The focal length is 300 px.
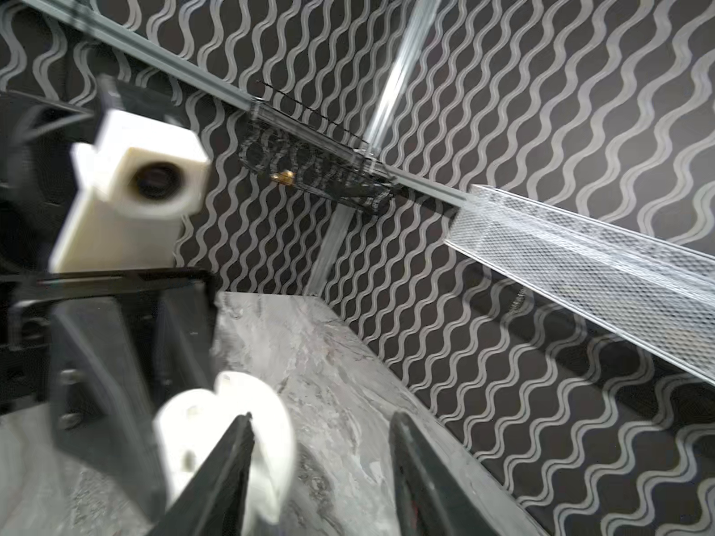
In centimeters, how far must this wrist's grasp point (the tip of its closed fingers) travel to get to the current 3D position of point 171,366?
8.8

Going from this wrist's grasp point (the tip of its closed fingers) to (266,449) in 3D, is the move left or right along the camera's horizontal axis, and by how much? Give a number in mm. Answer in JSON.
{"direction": "left", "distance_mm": 18}

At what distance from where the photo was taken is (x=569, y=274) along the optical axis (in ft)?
1.428

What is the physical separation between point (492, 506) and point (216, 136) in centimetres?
78.1

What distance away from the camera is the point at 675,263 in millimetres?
447

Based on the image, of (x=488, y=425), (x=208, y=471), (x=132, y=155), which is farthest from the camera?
(x=488, y=425)

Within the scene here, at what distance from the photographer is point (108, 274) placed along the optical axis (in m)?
0.130

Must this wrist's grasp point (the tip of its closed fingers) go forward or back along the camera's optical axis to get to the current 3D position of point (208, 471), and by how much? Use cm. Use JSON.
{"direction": "back", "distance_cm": 2.8}

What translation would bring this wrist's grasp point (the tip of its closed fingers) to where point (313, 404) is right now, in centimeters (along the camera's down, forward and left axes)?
(16.5, 40.5, 6.3)

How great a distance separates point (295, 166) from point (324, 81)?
194 millimetres

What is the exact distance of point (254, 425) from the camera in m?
0.102

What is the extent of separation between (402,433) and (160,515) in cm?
7.9

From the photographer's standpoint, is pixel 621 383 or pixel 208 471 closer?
pixel 208 471

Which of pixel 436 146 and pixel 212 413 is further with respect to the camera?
pixel 436 146

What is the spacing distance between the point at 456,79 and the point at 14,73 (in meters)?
0.827

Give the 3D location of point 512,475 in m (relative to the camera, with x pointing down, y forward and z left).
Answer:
(0.343, 0.577, -0.269)

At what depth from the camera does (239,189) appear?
26.05 inches

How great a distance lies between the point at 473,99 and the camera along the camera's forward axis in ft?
2.302

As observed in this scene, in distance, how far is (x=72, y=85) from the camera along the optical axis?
16.10 inches

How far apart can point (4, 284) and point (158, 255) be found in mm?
57

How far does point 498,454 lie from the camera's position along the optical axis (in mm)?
594

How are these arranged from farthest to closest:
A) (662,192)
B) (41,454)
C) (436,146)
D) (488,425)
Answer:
(436,146), (488,425), (662,192), (41,454)

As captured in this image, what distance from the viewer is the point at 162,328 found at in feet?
0.451

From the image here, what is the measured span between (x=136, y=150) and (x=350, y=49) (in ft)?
2.471

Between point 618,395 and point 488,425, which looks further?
point 488,425

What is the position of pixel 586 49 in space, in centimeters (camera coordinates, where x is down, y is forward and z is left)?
(-36.4, 57.7, -40.0)

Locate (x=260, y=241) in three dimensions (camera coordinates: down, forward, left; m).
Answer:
(-0.066, 0.761, 0.260)
